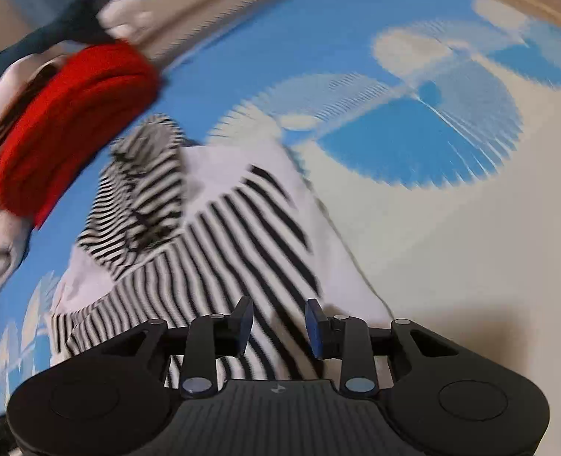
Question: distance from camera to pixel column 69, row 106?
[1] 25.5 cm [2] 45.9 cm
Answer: 2

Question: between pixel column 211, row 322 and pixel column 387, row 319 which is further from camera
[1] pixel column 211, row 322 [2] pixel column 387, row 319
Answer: 2

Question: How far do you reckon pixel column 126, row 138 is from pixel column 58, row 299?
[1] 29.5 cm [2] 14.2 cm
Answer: 1

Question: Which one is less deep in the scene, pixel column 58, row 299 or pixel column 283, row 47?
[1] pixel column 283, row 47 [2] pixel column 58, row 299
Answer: 2

